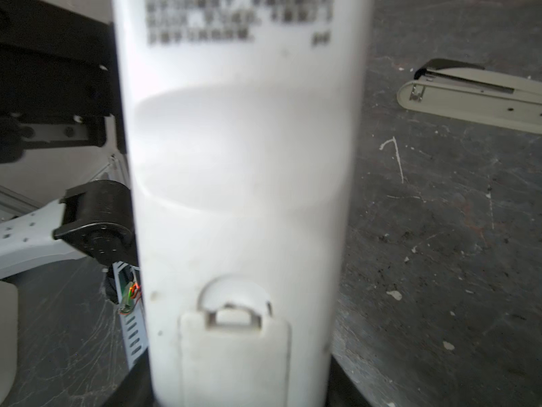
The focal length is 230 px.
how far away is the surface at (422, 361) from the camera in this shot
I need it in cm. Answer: 23.0 cm
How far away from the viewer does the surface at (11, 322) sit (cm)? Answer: 35.8 cm
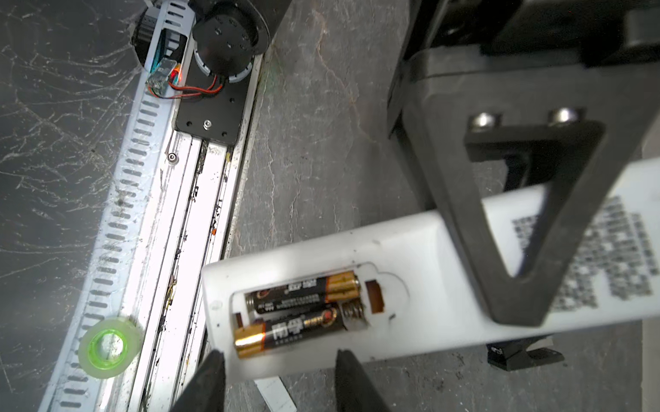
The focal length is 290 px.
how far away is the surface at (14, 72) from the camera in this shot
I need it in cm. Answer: 24.0 cm
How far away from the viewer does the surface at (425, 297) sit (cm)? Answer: 11.4 cm
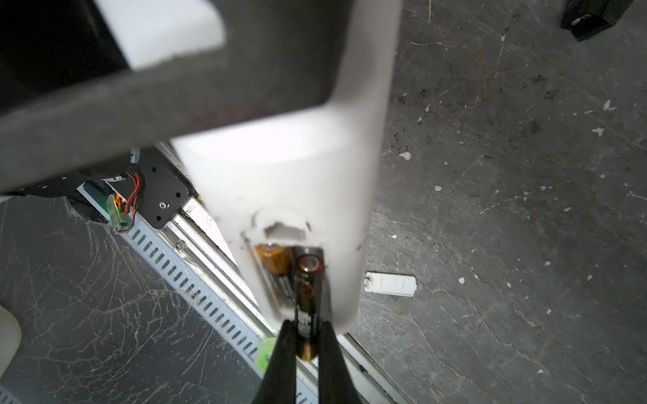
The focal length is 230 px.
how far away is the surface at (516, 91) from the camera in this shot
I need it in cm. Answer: 24.0 cm
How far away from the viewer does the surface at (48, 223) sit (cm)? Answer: 30.7 cm
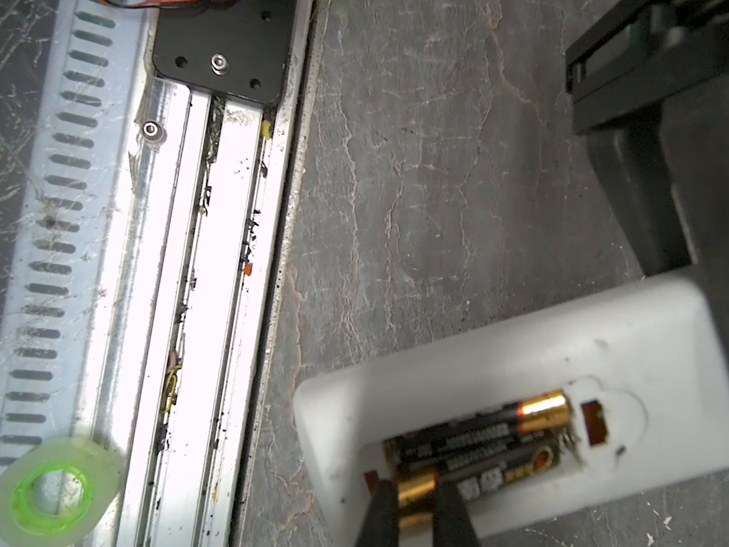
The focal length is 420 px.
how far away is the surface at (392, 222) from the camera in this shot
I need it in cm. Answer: 29.4 cm
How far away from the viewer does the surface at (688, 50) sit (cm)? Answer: 7.0 cm
